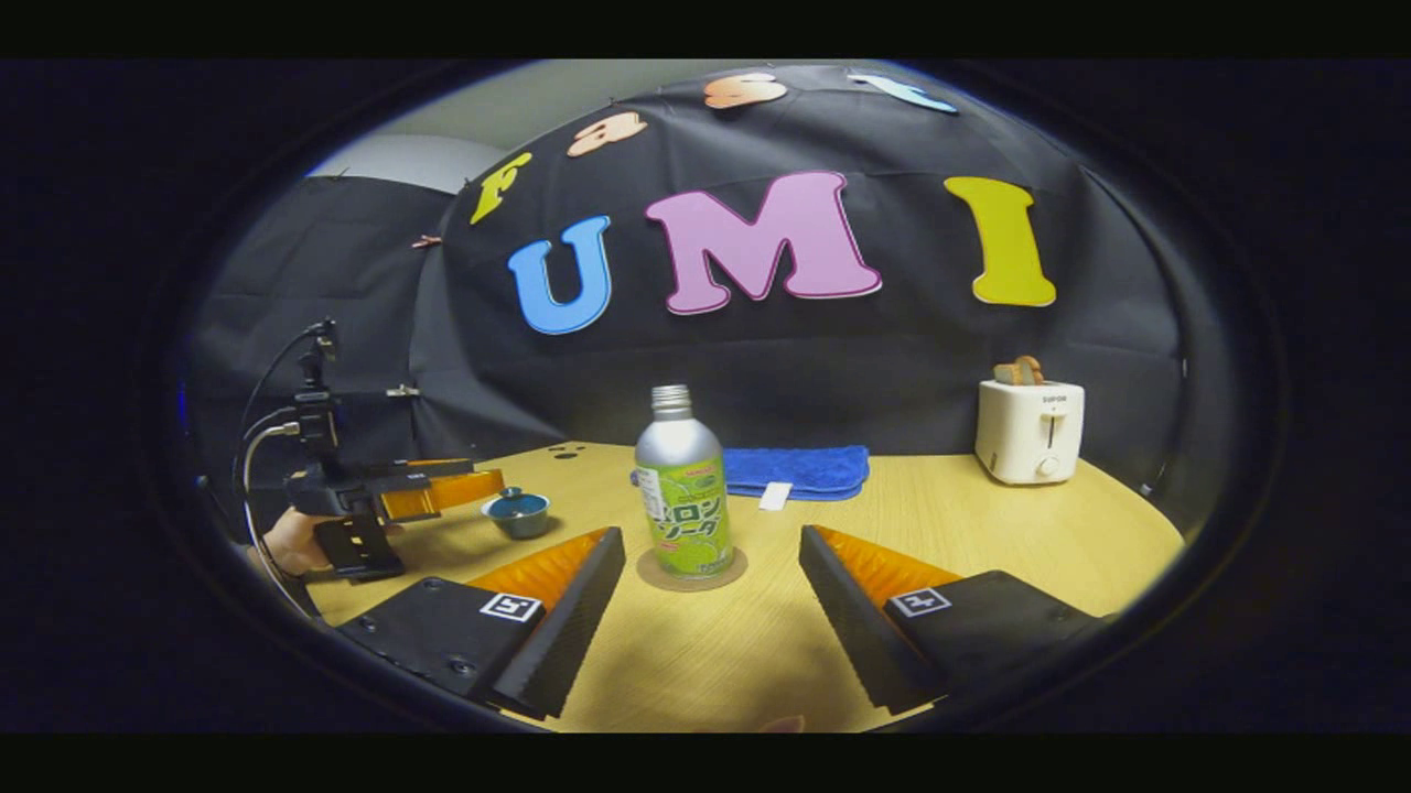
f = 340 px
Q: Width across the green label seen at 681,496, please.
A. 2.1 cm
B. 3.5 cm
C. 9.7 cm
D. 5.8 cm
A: D.
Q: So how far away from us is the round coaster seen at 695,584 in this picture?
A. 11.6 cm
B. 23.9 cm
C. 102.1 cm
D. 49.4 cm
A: B.
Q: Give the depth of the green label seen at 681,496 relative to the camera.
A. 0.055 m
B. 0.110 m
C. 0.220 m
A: C.
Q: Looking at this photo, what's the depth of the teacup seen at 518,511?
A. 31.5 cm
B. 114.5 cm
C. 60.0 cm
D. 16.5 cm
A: A.
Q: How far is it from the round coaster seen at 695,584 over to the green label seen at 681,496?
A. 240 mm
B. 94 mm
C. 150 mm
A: B.
